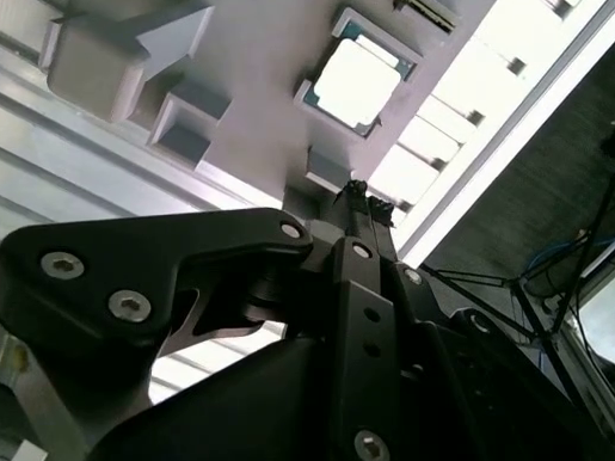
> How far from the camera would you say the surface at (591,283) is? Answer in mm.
1235 mm, roughly.
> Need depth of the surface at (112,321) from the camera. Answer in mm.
Roughly 70 mm from the viewpoint.
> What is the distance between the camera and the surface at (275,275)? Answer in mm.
Its depth is about 110 mm.
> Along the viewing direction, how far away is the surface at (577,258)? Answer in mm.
Approximately 1256 mm.
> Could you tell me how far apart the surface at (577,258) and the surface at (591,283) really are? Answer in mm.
About 75 mm.
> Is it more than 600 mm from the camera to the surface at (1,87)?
No.
